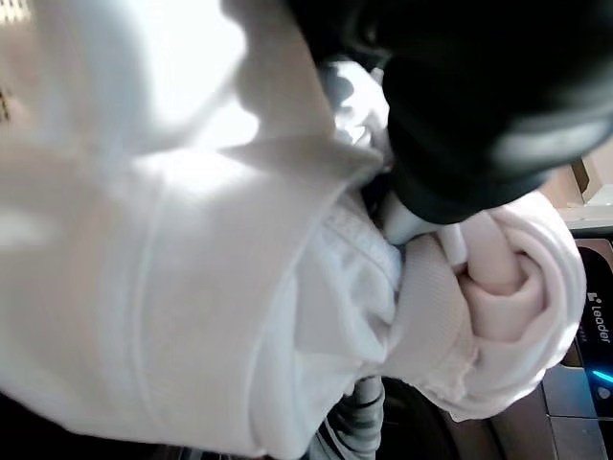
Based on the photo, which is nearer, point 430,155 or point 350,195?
point 430,155

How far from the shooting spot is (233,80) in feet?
0.258

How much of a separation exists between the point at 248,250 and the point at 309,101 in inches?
1.77

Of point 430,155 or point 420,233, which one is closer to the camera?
point 430,155

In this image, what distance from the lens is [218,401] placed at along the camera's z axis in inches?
3.27

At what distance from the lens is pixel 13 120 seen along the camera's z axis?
82 mm

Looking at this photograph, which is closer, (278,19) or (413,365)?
(278,19)

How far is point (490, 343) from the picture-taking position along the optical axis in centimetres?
9.6

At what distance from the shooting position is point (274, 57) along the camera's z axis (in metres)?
0.077

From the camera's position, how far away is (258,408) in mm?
85

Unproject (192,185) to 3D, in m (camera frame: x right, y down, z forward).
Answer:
(-0.032, -0.016, 0.080)

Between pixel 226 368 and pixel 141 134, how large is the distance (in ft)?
0.216

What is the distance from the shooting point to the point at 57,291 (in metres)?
0.082

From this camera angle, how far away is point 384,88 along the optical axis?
0.062 m

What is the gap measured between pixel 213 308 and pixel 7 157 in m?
0.070

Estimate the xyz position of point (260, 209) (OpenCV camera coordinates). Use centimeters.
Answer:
(-1.5, -1.0, 8.2)

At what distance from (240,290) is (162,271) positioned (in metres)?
0.021

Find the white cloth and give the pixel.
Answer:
(191, 287)
